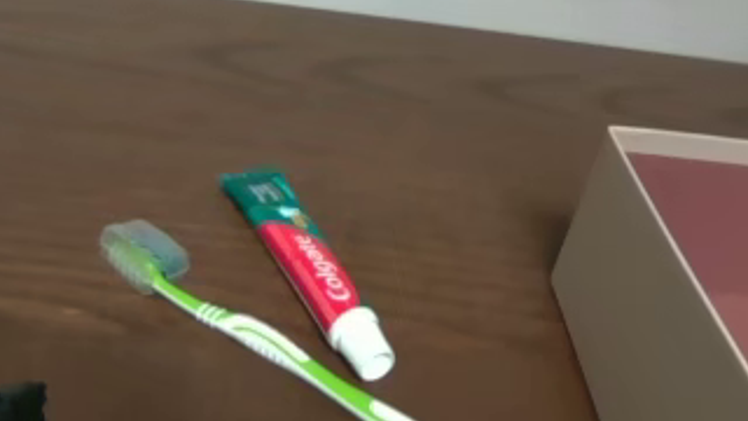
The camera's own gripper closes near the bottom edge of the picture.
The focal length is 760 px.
(1) Quick one: fingertip distance to the toothpaste at 260,192? Tell me briefly.
Solution: The toothpaste at 260,192 sits 289 mm from the gripper's fingertips.
(2) From the wrist camera view, how far is the toothbrush at 146,253 from the fingertips? Tell me briefly.
Solution: The toothbrush at 146,253 sits 254 mm from the gripper's fingertips.
